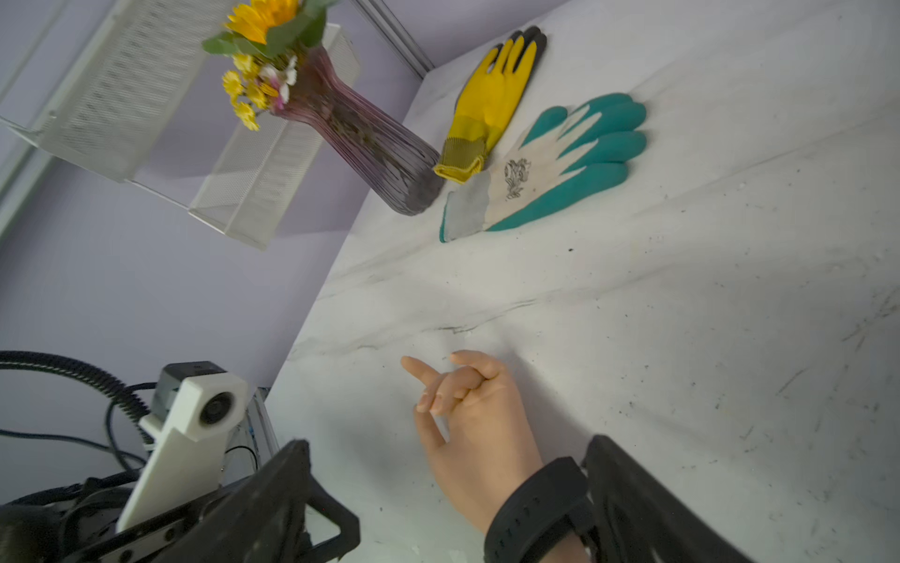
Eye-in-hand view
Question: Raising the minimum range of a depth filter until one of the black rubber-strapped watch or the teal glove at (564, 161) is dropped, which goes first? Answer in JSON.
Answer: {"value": "the black rubber-strapped watch"}

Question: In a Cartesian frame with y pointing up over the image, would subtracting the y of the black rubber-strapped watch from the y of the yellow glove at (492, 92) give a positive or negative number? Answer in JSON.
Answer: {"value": "positive"}

